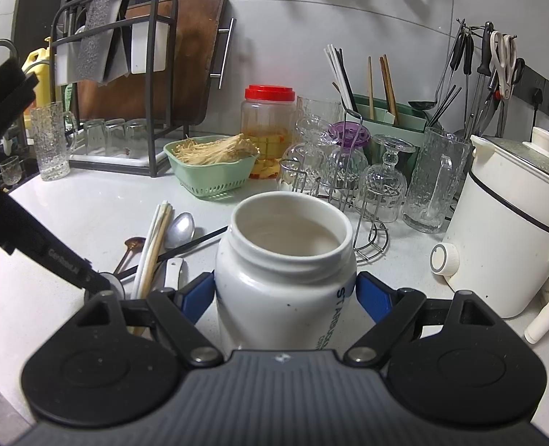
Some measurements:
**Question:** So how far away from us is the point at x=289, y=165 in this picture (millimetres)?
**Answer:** It's about 360 millimetres away.

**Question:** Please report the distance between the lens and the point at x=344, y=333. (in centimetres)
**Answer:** 21.9 centimetres from the camera.

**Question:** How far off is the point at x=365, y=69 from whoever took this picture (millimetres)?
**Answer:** About 439 millimetres.

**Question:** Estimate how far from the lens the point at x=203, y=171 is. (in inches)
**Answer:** I'd say 14.1 inches.

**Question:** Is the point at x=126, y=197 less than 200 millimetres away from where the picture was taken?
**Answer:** nope

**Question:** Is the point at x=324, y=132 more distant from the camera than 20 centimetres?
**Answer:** yep

